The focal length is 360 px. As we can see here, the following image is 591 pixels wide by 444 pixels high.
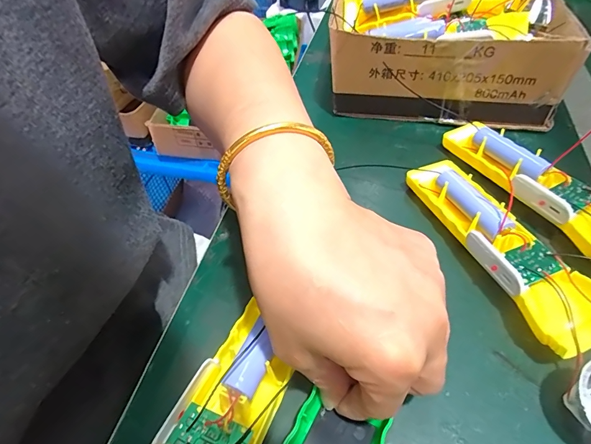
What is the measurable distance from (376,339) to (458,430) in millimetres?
105

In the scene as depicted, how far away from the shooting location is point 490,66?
301 millimetres

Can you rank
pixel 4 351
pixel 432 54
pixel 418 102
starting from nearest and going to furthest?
pixel 4 351, pixel 432 54, pixel 418 102

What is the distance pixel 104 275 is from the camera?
0.733ft

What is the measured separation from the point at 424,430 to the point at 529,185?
0.184m

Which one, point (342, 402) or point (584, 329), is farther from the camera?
point (584, 329)

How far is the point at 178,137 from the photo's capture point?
61.0 cm

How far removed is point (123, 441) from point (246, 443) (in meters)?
0.076

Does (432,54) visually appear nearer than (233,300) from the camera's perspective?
No

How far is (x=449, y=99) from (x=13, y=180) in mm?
328

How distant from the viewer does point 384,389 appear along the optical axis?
5.29 inches

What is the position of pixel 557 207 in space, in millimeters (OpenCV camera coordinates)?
(184, -10, 243)

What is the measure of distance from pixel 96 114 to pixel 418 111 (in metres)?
0.275

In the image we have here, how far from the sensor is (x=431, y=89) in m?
0.330

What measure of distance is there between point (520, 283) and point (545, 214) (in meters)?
0.083

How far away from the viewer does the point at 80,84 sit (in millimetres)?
192

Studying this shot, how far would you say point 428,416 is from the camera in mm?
193

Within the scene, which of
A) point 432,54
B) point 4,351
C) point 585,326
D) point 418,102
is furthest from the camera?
point 418,102

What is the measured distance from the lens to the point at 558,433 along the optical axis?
18.1 centimetres

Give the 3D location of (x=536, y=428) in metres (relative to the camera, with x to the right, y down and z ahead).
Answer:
(0.128, 0.109, 0.184)

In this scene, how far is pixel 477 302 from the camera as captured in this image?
0.233 meters

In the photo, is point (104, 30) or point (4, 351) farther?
point (104, 30)

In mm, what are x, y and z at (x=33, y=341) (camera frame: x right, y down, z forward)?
(-122, 56, 178)
